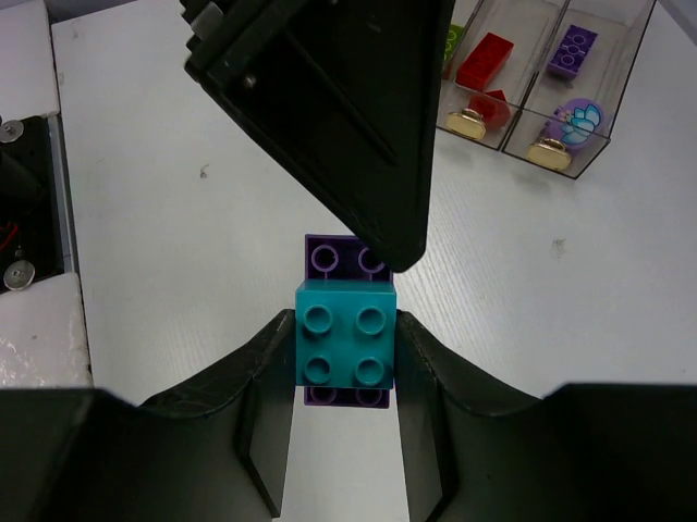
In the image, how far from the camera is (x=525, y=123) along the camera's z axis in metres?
0.385

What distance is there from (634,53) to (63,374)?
1.989ft

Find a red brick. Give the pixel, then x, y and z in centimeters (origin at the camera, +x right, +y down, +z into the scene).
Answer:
[485, 60], at (14.6, -20.7, 44.3)

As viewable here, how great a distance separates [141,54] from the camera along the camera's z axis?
0.506 metres

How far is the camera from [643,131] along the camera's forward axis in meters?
0.435

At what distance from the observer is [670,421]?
0.105 feet

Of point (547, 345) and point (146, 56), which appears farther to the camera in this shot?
point (146, 56)

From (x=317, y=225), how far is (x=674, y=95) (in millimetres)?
403

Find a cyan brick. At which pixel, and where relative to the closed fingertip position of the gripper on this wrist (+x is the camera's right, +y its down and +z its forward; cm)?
(346, 345), offset (0.1, 0.6, -1.6)

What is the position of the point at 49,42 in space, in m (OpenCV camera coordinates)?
(-0.359, -0.263, 0.515)

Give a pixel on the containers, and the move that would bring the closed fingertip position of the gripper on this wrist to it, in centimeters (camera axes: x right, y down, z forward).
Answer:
[606,82], offset (28.2, -21.2, 30.8)

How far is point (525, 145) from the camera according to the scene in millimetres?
408

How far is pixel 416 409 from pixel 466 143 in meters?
0.396

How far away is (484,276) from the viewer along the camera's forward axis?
389mm

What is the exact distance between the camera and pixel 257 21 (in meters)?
0.099

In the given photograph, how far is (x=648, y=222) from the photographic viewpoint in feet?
1.311

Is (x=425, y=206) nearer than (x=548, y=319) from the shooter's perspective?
Yes

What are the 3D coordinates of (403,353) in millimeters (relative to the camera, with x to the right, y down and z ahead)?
(15, 25, 112)

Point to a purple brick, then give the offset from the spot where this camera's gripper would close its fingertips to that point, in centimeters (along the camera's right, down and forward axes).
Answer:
[328, 258], offset (-0.6, -2.1, 0.4)

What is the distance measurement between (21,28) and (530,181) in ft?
2.061
